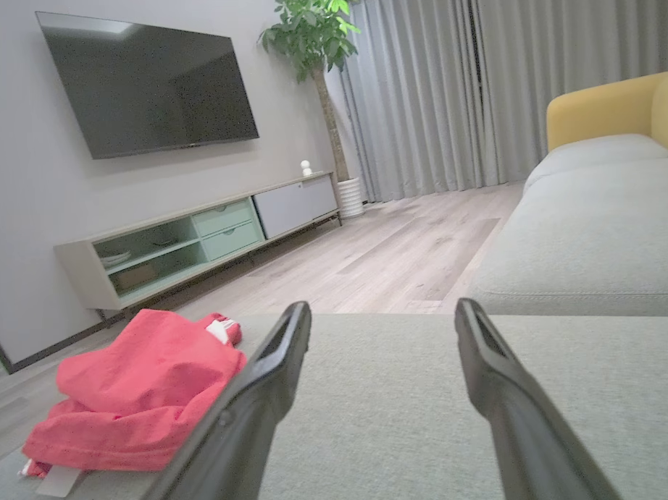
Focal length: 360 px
<question>Would the test x > width / 2 evaluate to true for the dark television?</question>
<answer>no</answer>
<question>If a robot misplaced the dark television onto the potted plant's location, which direction in the image fixes it, right or left?</question>
<answer>left</answer>
